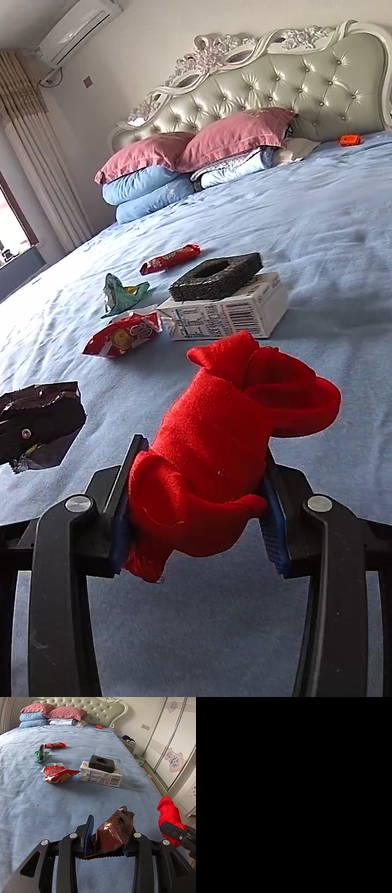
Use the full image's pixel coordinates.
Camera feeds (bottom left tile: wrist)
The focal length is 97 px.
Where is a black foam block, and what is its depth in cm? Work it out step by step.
Position in the image: (102, 763)
Edge pixels: (89, 760), (114, 767)
Size in pixels = √((114 - 89)² + (767 - 760)²) = 26 px
Real size ≈ 6.6 cm
Depth = focal length × real size / size in pixels = 97 × 6.6 / 26 = 24.6 cm
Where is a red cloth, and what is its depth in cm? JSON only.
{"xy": [167, 811], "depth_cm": 13.5}
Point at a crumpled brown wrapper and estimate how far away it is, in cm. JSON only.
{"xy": [114, 833], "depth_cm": 7.6}
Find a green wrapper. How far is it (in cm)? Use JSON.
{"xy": [45, 756], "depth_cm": 28.2}
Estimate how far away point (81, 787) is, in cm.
23.0
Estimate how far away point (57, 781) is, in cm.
19.2
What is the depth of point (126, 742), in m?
1.577
